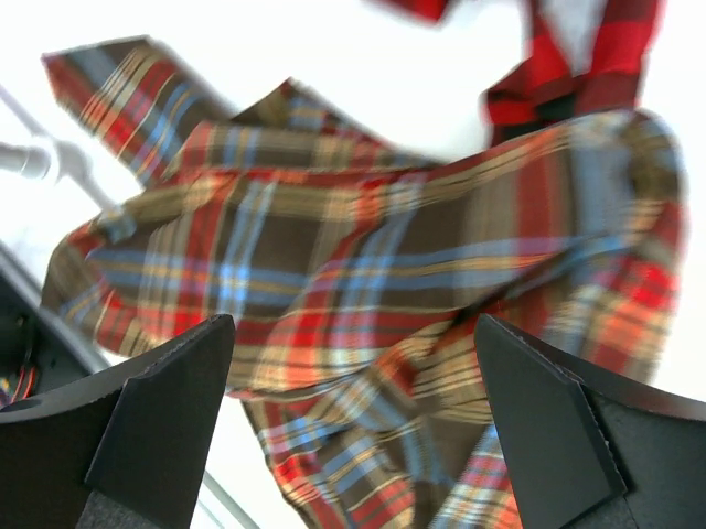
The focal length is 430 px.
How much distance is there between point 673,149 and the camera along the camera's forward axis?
0.592 feet

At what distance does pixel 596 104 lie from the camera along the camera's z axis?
283 millimetres

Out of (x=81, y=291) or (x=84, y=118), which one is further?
(x=84, y=118)

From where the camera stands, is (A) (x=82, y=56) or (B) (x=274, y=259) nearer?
(B) (x=274, y=259)

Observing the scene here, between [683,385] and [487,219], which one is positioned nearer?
[487,219]

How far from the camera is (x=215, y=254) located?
0.292m

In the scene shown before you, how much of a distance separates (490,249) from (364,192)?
0.118 metres

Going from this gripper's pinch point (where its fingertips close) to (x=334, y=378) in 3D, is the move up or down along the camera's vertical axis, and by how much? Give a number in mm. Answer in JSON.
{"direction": "down", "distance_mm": 35}

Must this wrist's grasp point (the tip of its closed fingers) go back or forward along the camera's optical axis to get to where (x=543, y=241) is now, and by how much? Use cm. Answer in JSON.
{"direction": "forward", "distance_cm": 2.6}

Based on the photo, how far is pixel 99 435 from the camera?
0.241 feet

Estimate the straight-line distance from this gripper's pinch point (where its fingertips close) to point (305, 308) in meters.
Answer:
0.091

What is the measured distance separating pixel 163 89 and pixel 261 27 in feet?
0.326

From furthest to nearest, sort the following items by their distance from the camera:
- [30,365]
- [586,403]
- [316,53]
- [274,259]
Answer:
[30,365] > [316,53] > [274,259] > [586,403]

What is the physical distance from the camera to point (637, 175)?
0.589ft

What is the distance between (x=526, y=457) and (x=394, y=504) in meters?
0.232

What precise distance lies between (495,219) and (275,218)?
156 mm

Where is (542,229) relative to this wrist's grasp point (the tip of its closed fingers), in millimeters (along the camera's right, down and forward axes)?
(78, -36, 28)

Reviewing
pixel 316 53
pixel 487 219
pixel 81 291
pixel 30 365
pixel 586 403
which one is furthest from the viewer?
pixel 30 365

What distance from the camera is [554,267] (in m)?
0.186

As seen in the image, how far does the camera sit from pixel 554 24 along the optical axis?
0.262m

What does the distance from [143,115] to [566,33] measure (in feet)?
1.088

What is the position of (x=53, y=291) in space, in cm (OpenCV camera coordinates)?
(-23.2, 1.7, 32.6)

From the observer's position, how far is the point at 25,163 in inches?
14.74

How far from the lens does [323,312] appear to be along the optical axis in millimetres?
224

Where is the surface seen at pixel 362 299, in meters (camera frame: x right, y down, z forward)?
(0.002, 0.015, 0.214)

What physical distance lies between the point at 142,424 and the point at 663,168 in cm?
21.0

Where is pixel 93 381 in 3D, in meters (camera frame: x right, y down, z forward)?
(-0.054, 0.023, 0.088)
